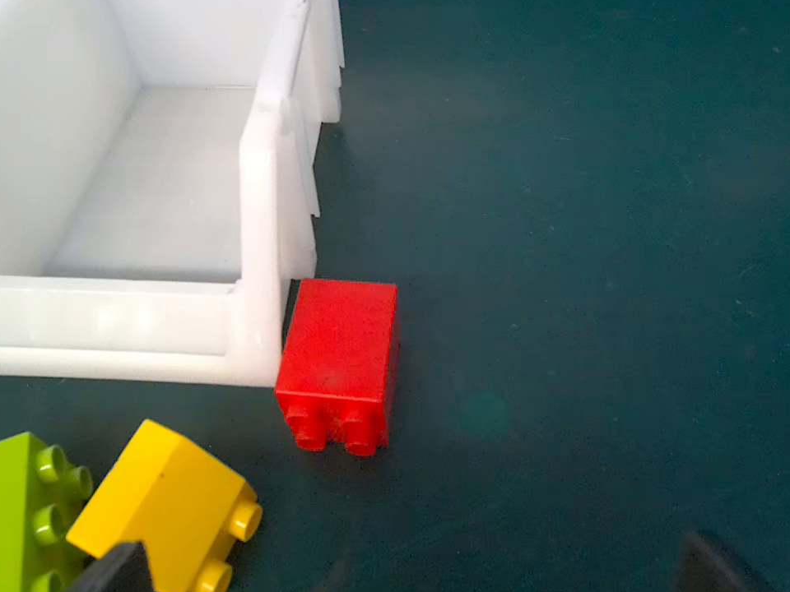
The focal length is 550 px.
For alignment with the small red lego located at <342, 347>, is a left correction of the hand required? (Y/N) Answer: Y
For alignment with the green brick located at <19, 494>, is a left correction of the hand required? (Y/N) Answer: Y
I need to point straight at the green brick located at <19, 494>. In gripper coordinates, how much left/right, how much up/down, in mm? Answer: left by 103 mm; down by 27 mm
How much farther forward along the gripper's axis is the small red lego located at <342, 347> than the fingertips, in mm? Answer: approximately 77 mm
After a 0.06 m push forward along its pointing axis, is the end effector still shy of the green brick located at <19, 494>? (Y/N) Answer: N
